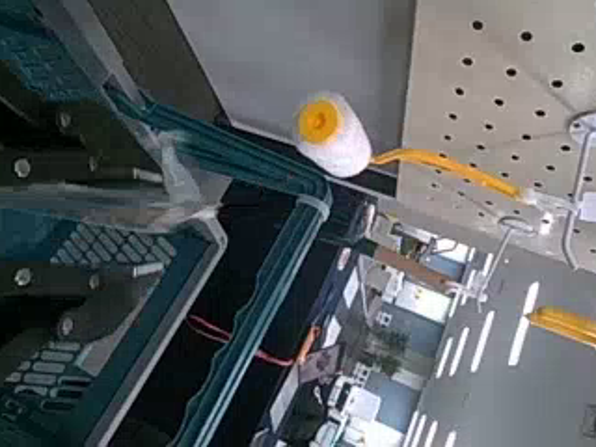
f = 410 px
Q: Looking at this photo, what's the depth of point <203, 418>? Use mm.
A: approximately 156 mm
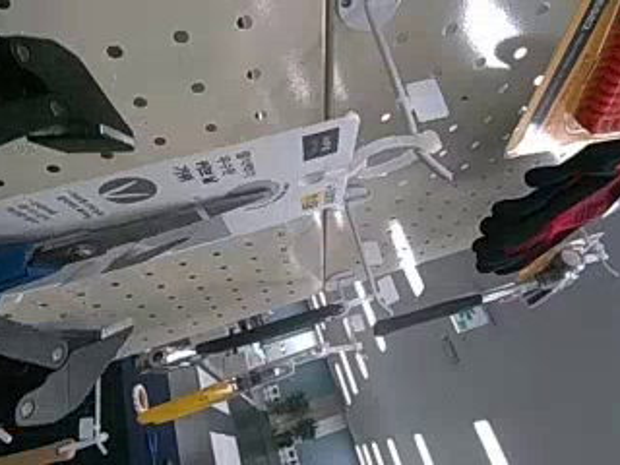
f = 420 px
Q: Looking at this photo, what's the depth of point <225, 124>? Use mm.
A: approximately 238 mm
